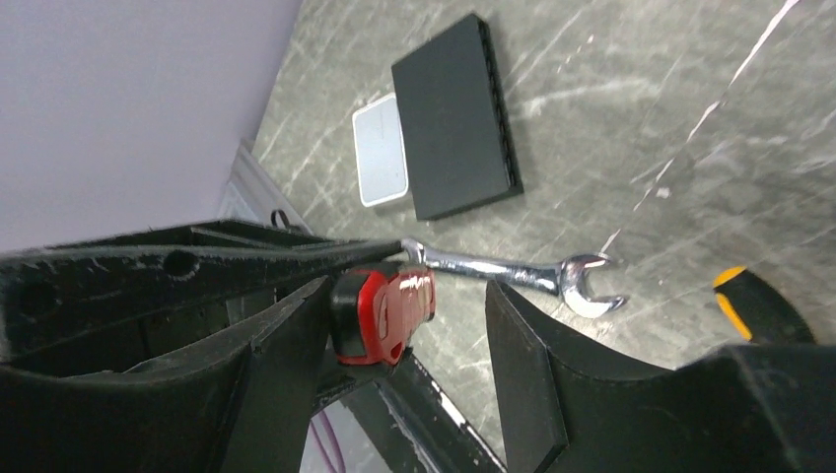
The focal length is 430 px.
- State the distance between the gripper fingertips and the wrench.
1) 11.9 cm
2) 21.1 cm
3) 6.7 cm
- 2)
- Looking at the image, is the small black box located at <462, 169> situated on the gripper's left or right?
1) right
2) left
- 1)
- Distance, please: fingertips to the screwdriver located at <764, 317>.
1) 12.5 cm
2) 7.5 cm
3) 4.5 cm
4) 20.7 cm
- 4)
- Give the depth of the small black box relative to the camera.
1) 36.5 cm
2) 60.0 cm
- 1)
